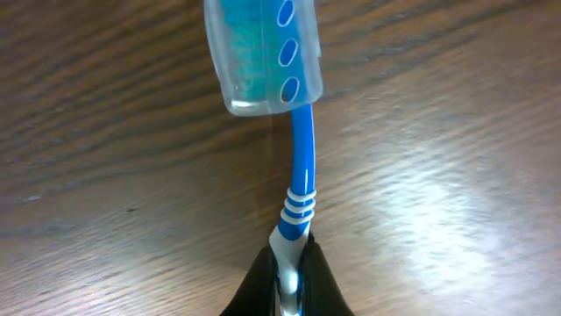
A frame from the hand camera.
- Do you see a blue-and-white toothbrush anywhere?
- yes
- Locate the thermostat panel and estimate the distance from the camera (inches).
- This photo doesn't show any thermostat panel.
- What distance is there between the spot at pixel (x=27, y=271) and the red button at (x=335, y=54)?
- I can't see the red button here.
